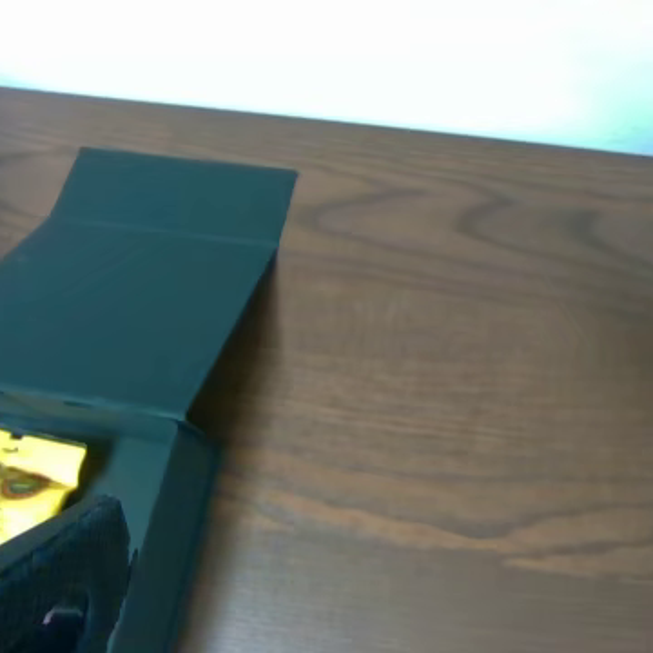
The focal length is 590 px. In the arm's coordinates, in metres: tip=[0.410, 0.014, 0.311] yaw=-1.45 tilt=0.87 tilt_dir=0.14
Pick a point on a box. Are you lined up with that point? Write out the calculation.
Box: pixel (69, 352)
Spot straight below the gripper: (415, 585)
Error right in the image ≈ -0.224 m
Error up in the image ≈ 0.136 m
Image right, in the arm's axes = (cos(yaw), sin(yaw)) = (cos(-1.45), sin(-1.45)) = (0.121, -0.993)
Image up, in the arm's axes = (-sin(yaw), cos(yaw)) = (0.993, 0.121)
Move = error right * image right + error up * image up = -0.224 * (0.121, -0.993) + 0.136 * (0.993, 0.121) = (0.108, 0.239) m
New position = tip + move = (0.410, 0.014) + (0.108, 0.239) = (0.518, 0.253) m
Length of the move = sqrt(0.108^2 + 0.239^2) = 0.262 m
Lined up (within 0.02 m)? 0.262 >= 0.02, so no
